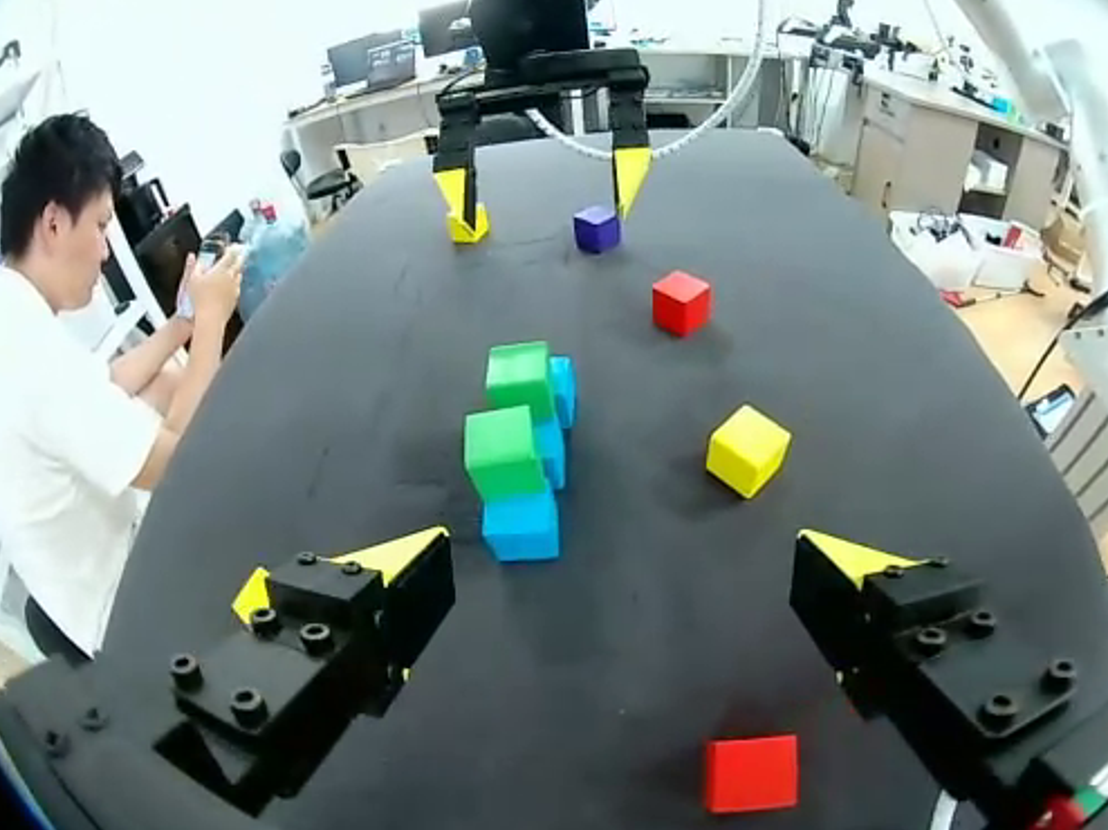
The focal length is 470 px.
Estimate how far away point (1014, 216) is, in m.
1.709
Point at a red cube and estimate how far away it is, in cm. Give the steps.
Pixel: (680, 297)
Opposite edges: (681, 272), (681, 335)
Span in the image = 335 − 272 = 63 px
Real span ≈ 4.5 cm
Depth = focal length × real span ÷ span in the image = 470 × 4.5 ÷ 63 = 33.6 cm
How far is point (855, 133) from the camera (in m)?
1.868
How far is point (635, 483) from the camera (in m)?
0.249
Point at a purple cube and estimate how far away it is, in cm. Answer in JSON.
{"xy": [595, 225], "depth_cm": 40.5}
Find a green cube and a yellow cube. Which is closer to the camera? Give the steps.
Green cube: at (501, 449), depth ≈ 19.6 cm
Yellow cube: at (745, 445), depth ≈ 22.6 cm
Depths: 19.6 < 22.6
Closer: green cube
